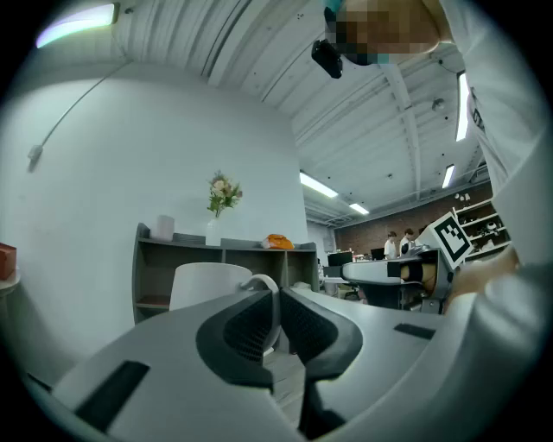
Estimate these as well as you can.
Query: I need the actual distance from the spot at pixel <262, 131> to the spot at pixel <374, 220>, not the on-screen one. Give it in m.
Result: 6.05 meters
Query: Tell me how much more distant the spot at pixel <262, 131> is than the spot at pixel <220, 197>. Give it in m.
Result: 0.56 meters
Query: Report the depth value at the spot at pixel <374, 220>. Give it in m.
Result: 5.03 meters
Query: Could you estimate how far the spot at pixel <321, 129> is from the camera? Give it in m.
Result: 1.68 meters
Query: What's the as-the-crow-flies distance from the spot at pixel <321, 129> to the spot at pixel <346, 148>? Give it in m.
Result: 0.66 meters
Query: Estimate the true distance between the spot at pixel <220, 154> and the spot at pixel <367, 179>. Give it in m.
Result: 3.57 meters
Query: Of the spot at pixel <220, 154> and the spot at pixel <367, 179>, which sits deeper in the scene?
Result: the spot at pixel <367, 179>
